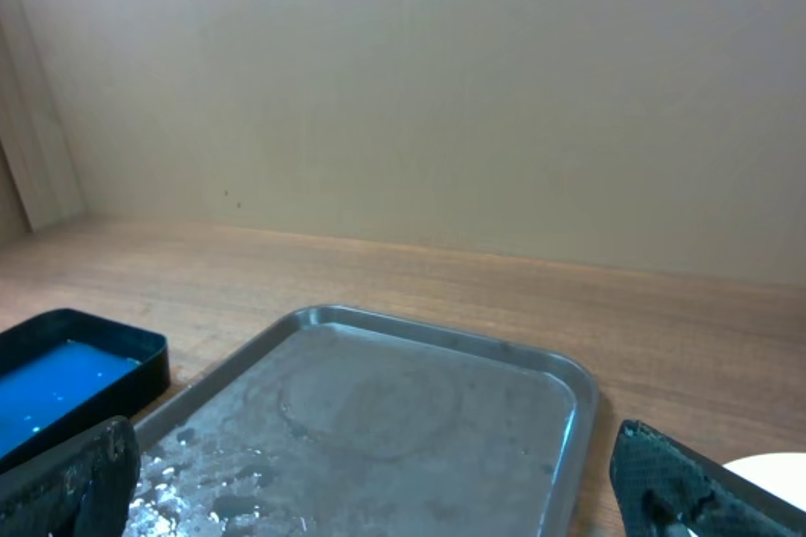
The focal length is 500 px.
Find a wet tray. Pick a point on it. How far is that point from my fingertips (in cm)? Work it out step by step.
Where the fingertips would meet: pixel (374, 442), depth ≈ 9.5 cm
Wet tray: pixel (377, 425), depth ≈ 36.9 cm
Ahead = object depth - fingertip depth = 36.9 - 9.5 = 27.4 cm
Right of the fingertips ≈ 0.2 cm
Down from the fingertips ≈ 8.8 cm
Distance = √(ahead² + right² + down²) = √(27.4² + 0.2² + 8.8²) = 28.8 cm
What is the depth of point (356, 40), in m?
0.60
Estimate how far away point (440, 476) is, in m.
0.32
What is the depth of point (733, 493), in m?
0.07
